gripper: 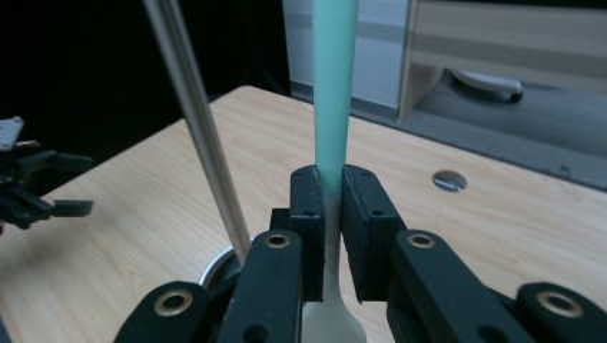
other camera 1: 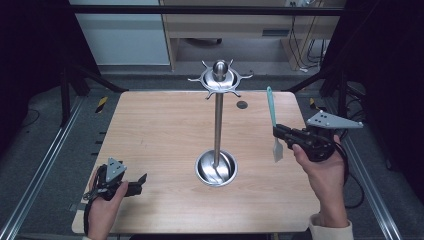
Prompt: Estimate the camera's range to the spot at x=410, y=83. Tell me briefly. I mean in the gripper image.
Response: About 1.60 m from the camera.

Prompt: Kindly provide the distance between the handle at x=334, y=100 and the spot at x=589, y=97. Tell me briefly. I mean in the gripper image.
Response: Straight line: 2.24 m.

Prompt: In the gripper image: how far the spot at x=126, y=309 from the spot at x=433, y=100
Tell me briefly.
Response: About 1.82 m apart.

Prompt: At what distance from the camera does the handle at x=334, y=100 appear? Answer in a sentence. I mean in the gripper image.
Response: The depth is 0.08 m.

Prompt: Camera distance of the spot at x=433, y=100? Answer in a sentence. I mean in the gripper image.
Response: It's roughly 1.80 m from the lens.

